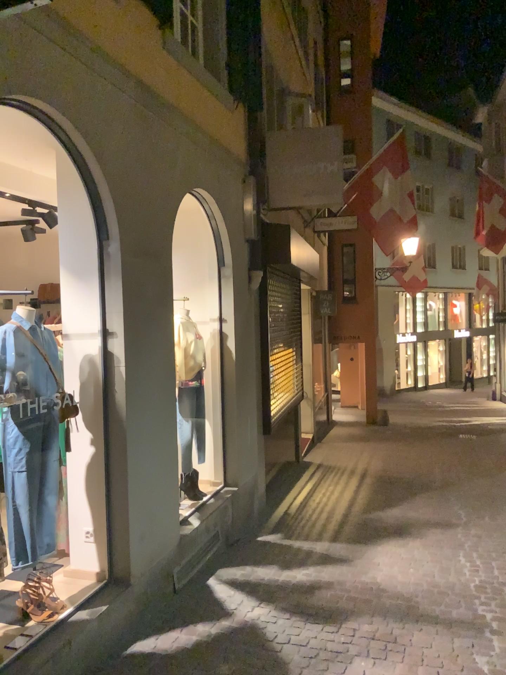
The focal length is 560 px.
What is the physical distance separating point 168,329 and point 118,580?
61.0 inches

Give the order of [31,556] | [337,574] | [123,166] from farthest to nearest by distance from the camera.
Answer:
[337,574] → [123,166] → [31,556]

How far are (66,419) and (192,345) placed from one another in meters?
1.85

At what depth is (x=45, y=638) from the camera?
274cm

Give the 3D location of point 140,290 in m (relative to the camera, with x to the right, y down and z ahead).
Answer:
(-0.70, -0.25, 3.48)

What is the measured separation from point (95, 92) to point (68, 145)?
36 centimetres

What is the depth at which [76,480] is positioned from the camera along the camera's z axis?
327 centimetres

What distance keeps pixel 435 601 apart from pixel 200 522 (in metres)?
1.80

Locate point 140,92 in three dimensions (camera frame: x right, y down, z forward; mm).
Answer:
(-705, -1493, 3521)

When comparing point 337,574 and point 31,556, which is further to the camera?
point 337,574

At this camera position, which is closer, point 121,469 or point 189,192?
point 121,469

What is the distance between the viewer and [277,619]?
11.2 ft

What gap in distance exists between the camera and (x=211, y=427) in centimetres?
500

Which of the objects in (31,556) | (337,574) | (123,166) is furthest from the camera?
(337,574)

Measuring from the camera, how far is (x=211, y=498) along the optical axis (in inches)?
188

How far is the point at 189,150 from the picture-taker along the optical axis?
4.29 metres

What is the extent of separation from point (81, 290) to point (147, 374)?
2.14 feet

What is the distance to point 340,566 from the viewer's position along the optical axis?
4.28m

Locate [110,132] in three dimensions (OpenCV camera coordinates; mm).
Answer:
(-810, -1137, 3217)

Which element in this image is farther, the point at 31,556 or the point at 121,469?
the point at 121,469

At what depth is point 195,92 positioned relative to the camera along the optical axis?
177 inches

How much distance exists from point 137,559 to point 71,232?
2.00m

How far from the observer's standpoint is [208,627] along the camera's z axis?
10.8ft
